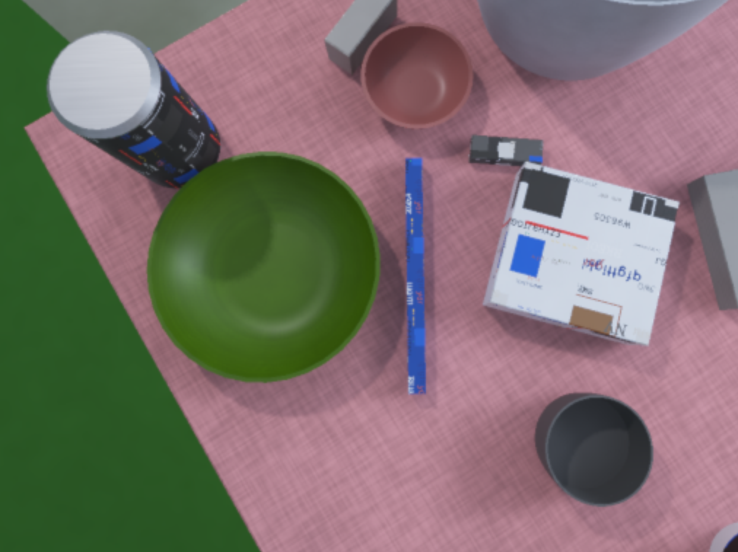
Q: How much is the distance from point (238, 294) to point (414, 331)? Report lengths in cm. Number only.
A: 13.5
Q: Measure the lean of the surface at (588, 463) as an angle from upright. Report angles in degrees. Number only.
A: 90
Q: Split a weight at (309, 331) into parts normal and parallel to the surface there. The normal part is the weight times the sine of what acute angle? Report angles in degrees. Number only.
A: 55
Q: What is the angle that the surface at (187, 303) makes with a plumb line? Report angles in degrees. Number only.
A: 46
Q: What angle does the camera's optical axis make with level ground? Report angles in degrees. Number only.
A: 83
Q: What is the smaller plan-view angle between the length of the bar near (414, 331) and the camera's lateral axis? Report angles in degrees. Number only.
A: 90
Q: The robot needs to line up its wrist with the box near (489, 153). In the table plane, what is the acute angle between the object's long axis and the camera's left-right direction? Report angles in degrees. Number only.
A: 5
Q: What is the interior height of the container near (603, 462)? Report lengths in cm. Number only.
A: 3.4
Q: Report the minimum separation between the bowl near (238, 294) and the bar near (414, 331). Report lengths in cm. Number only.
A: 2.6
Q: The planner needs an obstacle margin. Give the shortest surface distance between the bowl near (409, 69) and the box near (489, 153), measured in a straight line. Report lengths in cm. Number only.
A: 2.1
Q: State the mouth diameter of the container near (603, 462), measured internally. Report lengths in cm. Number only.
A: 6.8
